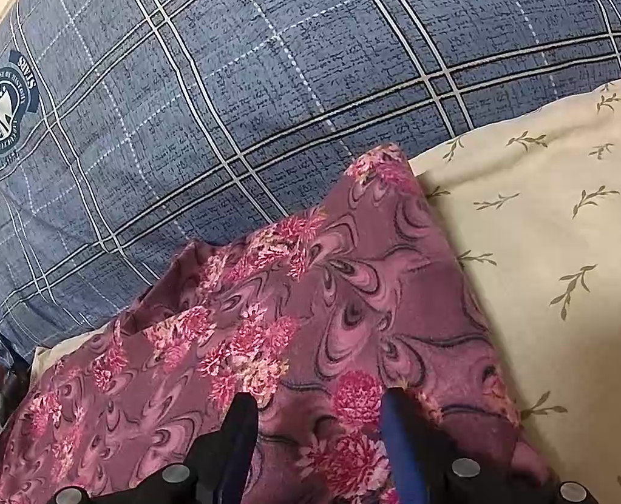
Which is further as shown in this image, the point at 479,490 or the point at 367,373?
the point at 367,373

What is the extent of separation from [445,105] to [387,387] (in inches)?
7.25

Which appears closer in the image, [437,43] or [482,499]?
[482,499]

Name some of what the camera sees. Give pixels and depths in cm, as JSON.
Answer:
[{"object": "blue checked pillow", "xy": [308, 41], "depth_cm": 22.0}, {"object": "floral garment", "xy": [308, 350], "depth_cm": 14.1}]

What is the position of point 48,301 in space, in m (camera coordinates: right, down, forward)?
(-0.315, 0.048, 0.370)

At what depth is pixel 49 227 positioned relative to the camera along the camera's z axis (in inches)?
13.03

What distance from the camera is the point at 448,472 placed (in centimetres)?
6.8

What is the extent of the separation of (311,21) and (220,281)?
18.2 centimetres

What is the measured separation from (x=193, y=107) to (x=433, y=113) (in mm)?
167

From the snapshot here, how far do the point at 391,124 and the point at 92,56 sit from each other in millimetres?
261

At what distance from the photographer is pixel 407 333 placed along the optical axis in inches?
4.68

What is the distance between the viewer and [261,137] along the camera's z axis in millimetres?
253

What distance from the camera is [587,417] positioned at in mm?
76

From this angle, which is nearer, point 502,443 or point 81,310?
point 502,443

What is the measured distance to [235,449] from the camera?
86 millimetres

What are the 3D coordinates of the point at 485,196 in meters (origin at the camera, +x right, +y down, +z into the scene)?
(0.088, -0.030, 0.175)

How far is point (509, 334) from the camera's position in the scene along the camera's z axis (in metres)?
0.111

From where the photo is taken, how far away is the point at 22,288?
1.232ft
